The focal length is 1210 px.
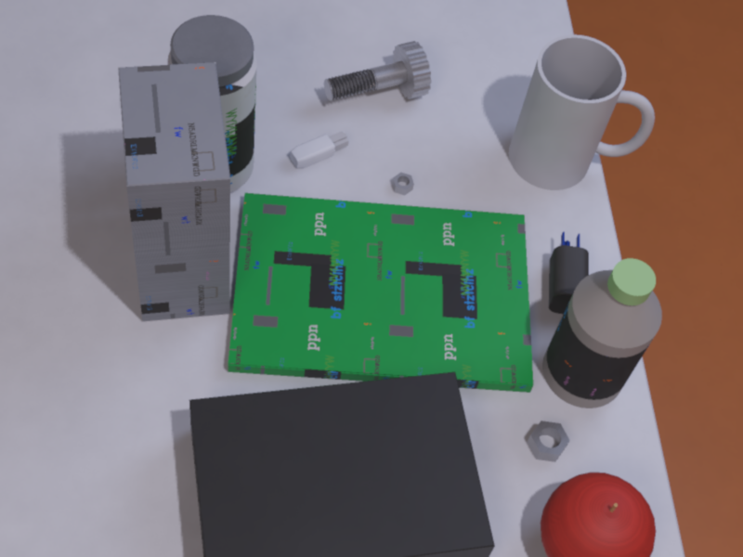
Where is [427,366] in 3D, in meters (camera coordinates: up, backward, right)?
(-0.066, -0.914, 0.043)

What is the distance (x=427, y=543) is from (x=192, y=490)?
17.5 centimetres

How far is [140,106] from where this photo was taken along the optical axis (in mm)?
808

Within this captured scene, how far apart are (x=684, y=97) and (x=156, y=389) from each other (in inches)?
57.16

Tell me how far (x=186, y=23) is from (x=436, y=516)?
399mm

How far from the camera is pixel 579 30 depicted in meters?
2.158

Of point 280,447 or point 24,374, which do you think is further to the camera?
point 24,374

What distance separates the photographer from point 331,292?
0.939 metres

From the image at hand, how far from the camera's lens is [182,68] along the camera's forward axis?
82.9cm

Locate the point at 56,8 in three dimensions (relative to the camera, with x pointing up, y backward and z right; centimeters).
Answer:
(24.1, -108.0, -28.2)

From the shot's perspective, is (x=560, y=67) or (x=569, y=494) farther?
(x=560, y=67)

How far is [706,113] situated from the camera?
82.05 inches

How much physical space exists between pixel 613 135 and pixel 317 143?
1.129 m

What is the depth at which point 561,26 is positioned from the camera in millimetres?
1133

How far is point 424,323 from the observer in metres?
0.933

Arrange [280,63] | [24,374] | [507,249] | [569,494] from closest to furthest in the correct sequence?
[569,494], [24,374], [507,249], [280,63]

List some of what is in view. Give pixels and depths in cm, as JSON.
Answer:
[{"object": "nut", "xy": [552, 432], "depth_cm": 90.0}]

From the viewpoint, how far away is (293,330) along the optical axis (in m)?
0.918
